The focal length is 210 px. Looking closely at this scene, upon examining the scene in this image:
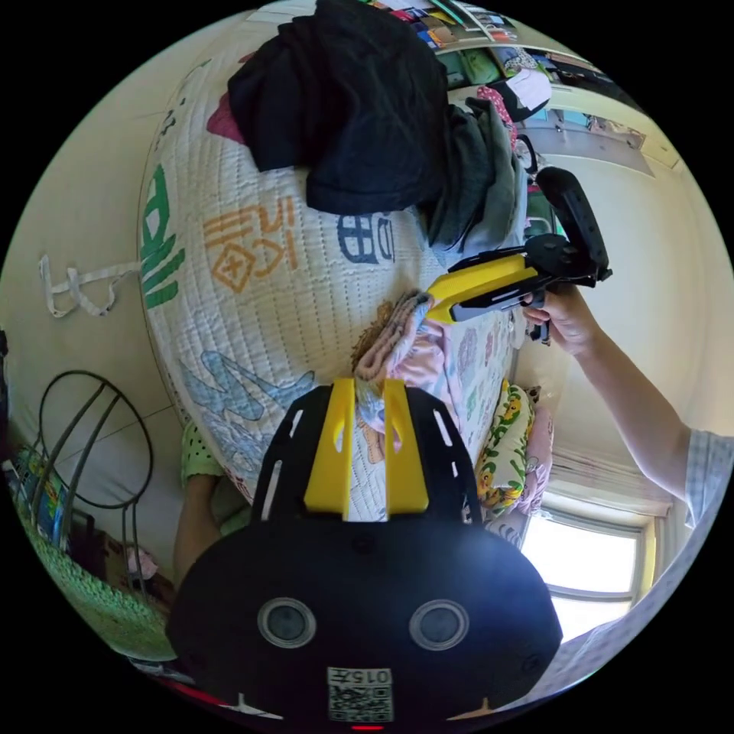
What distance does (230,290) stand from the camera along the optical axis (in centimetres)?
10.3

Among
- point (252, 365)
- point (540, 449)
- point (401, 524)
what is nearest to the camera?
point (401, 524)

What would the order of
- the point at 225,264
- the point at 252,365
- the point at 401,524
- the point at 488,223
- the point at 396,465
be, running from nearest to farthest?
the point at 401,524, the point at 396,465, the point at 225,264, the point at 252,365, the point at 488,223

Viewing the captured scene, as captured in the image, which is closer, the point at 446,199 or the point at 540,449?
the point at 446,199

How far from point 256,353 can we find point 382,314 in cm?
10.3

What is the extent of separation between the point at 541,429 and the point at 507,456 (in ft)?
1.477

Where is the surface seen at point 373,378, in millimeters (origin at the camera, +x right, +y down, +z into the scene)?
(3, 2, 146)

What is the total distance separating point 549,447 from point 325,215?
5.201ft

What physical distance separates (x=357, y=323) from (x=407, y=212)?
5.73 inches

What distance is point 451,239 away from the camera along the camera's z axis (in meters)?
0.199

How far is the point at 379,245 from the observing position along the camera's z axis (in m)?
0.150

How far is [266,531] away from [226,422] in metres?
0.121

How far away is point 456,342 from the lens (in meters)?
0.334

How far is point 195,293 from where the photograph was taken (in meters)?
0.099

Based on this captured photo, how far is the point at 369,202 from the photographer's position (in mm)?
106

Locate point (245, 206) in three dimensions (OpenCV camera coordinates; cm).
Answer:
(-7.0, -9.5, 8.6)

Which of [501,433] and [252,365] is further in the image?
[501,433]

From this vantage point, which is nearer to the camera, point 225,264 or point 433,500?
point 433,500

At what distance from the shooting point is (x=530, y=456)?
99.4cm

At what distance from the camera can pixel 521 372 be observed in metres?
1.591

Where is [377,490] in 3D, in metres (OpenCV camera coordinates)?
(0.009, 0.129, 0.218)

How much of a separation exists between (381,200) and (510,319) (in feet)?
4.194

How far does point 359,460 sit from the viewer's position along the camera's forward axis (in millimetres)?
186
